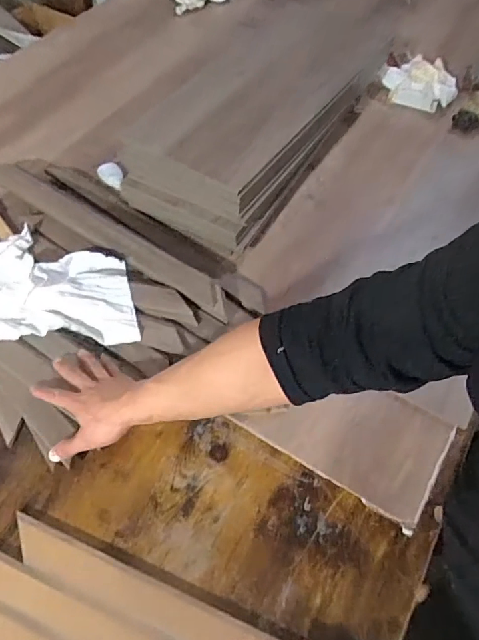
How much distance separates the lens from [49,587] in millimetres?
537

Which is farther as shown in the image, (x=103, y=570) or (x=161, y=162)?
(x=161, y=162)

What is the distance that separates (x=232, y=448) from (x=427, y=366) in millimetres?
349

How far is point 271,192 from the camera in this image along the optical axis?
79.7cm

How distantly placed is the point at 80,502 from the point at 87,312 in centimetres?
26.7

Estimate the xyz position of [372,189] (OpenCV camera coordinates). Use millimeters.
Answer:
(269, -264, 940)

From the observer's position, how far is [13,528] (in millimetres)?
576

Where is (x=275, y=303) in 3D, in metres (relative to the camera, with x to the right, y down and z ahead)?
(0.063, -0.028, 0.809)

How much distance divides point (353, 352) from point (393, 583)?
1.044ft

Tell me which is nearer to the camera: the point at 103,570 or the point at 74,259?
the point at 103,570

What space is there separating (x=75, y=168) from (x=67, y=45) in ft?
1.685

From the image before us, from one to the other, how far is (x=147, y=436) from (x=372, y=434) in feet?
1.011

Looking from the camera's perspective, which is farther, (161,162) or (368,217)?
(368,217)

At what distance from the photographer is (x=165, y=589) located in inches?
21.12

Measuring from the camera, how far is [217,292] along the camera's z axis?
736 millimetres

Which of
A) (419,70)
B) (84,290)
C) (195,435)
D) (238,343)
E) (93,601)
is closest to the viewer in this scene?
(238,343)

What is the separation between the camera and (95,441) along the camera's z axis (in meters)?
0.579

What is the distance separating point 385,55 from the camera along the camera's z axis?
0.953 m

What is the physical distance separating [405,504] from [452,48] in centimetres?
106.5

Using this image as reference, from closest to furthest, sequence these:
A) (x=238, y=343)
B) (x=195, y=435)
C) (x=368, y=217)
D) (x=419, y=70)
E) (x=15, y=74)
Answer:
(x=238, y=343), (x=195, y=435), (x=368, y=217), (x=419, y=70), (x=15, y=74)

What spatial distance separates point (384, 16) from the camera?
1.045 m

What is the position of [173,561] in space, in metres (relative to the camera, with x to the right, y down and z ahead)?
(-0.078, 0.285, 0.550)

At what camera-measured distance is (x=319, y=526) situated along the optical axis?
0.570 meters
